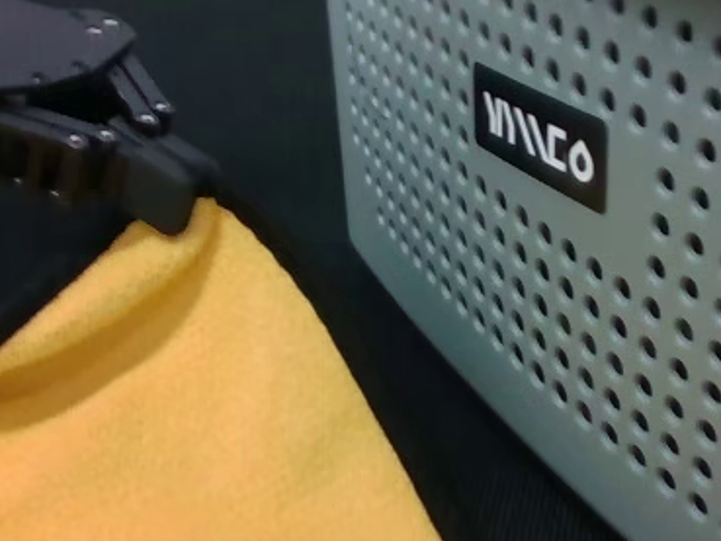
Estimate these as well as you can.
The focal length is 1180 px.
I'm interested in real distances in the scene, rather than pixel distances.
Please determine how far apart the spot at (551, 182) and the spot at (475, 106) are.

3.7cm.

I need to know which is nearer the camera, the spot at (481, 354) or the spot at (337, 208).

The spot at (481, 354).

From the camera, how far is the spot at (297, 92)?

55.0cm.

In this image, is the spot at (551, 182) over 20cm away from the camera? True or false?

True.

